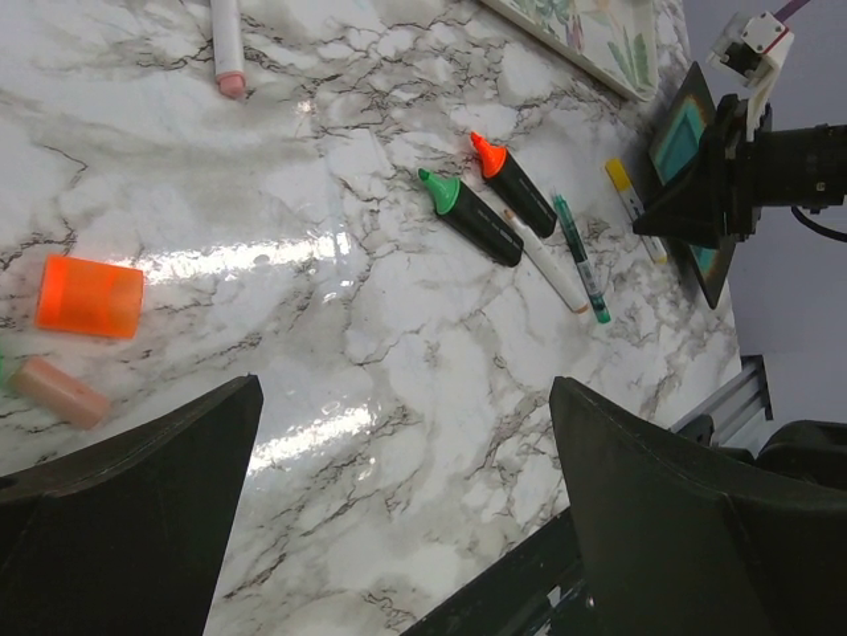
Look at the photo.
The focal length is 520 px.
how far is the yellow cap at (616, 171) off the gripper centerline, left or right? 18.4 cm to the right
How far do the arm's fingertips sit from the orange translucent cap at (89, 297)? 12.2 cm
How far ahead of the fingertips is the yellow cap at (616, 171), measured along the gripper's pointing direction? 33.9 cm
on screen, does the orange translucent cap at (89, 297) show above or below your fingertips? above
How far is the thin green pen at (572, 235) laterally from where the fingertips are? 12.3 cm to the right
